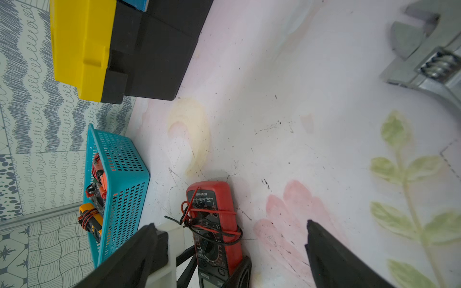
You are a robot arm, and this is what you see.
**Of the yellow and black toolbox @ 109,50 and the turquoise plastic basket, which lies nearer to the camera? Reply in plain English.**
The yellow and black toolbox is nearer the lens.

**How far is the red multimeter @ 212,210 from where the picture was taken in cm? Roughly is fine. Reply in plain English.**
Looks like 22 cm.

